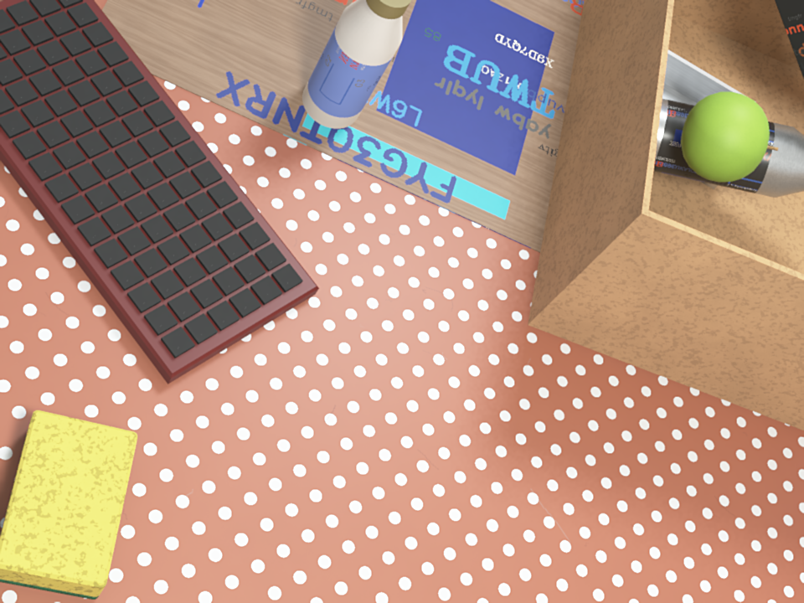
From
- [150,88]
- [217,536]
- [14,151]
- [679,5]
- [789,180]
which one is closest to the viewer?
[217,536]

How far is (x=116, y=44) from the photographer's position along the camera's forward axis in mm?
928

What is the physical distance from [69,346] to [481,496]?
29.6 cm

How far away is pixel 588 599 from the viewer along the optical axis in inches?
34.81

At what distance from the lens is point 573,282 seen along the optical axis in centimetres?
90.9

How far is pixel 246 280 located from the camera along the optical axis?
0.88 metres

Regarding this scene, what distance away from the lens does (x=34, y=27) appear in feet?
2.99

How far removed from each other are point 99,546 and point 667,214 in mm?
552

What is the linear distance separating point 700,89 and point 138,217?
0.52m

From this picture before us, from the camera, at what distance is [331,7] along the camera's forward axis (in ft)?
3.41

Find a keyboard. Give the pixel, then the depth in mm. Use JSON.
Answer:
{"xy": [135, 188], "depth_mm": 881}

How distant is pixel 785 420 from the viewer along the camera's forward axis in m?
1.01

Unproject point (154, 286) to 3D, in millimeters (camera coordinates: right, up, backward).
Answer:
(-165, 10, -856)

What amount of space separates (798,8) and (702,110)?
10.8 cm

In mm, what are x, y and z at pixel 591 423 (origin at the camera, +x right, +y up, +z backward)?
(141, -90, -950)

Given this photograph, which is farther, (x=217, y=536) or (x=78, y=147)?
(x=78, y=147)

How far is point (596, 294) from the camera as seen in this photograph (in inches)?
36.03

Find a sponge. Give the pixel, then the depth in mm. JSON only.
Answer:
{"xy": [65, 506], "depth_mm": 753}

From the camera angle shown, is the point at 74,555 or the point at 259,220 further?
the point at 259,220
